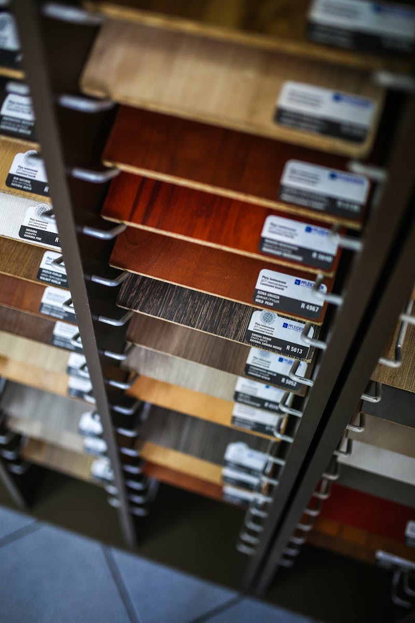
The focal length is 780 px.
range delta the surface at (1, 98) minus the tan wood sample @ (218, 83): 177 mm
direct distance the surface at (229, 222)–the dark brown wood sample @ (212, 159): 91 mm
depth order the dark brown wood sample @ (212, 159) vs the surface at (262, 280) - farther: the surface at (262, 280)
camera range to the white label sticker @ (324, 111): 705 mm
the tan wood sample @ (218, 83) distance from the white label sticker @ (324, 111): 101 mm
